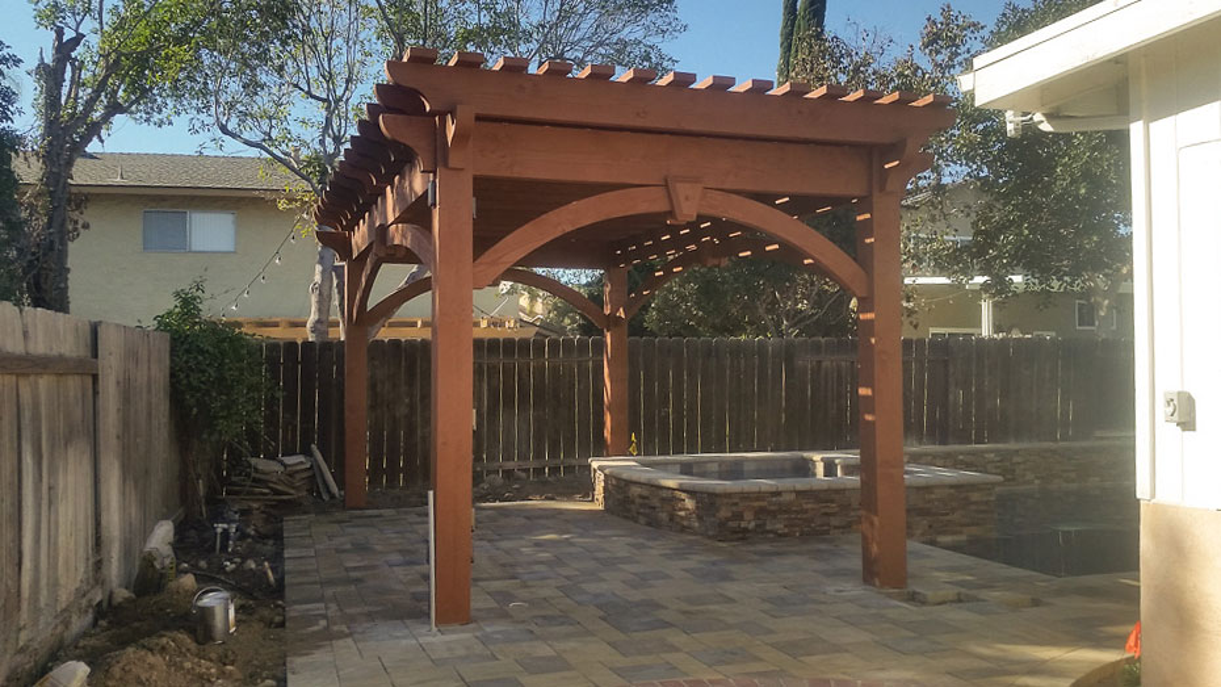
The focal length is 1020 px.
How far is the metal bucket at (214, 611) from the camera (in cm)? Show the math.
Edges: (214, 586), (214, 643)
True size ≈ 32.9 cm
Size in the image = 643 − 586 = 57 px
Distance = focal length × true size / size in the image = 1020 × 32.9 / 57 = 588.7 cm
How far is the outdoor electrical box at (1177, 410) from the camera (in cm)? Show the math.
Edges: (1182, 390), (1182, 430)
True size ≈ 17.5 cm
Size in the image = 430 − 390 = 40 px
Distance = focal length × true size / size in the image = 1020 × 17.5 / 40 = 446.2 cm
